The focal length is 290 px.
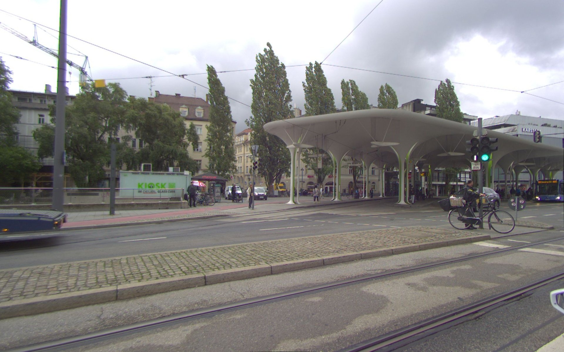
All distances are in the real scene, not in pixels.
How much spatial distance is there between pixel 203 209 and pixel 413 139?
19991mm

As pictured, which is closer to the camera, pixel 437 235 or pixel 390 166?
pixel 437 235

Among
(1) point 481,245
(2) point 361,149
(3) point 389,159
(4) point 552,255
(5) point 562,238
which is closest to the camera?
(4) point 552,255

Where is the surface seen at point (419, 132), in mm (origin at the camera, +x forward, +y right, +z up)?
(25513, 11965, 3847)

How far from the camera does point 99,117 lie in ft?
160

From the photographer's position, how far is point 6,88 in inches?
2002

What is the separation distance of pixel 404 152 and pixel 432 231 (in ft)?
68.6

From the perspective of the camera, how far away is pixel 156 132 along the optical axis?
154 ft

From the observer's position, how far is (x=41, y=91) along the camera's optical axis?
5242cm

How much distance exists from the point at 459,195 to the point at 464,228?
159 centimetres

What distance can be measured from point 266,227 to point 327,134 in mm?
22666

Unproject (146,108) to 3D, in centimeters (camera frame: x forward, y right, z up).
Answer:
(4343, -2065, 999)

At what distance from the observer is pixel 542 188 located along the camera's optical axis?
3903cm

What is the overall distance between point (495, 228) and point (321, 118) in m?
13.8

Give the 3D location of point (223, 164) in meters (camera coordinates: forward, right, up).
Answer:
(51.89, -10.93, 2.33)

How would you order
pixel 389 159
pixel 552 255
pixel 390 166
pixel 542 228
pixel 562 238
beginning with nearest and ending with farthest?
pixel 552 255 → pixel 562 238 → pixel 542 228 → pixel 389 159 → pixel 390 166

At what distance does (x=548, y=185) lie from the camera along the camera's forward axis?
3901 centimetres

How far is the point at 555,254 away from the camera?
6215mm

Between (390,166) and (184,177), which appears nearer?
(184,177)

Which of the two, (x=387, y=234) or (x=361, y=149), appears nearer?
(x=387, y=234)

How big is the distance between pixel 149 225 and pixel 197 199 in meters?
11.8

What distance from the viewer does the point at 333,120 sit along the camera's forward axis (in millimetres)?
25296

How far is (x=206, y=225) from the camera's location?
10.7 m
